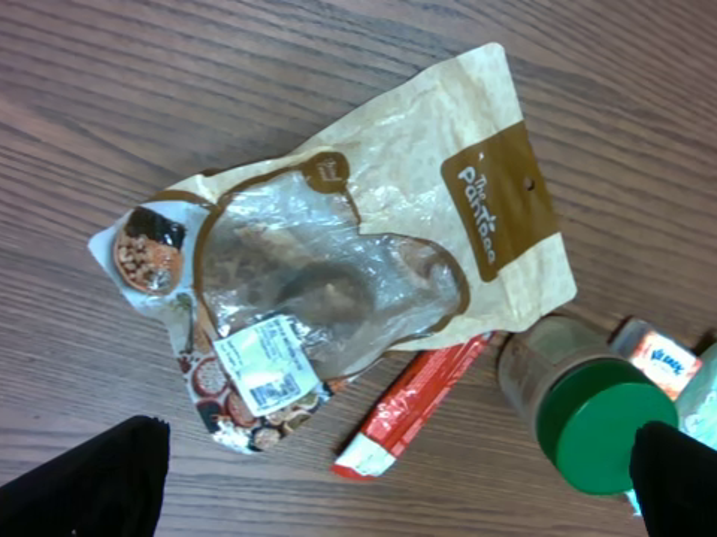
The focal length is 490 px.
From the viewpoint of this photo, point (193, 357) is 0.252 meters away.
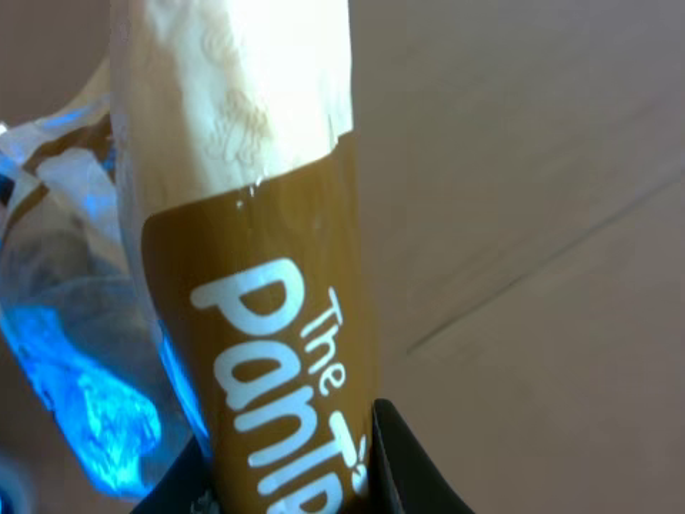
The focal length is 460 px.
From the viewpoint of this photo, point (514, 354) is 0.230 meters away.
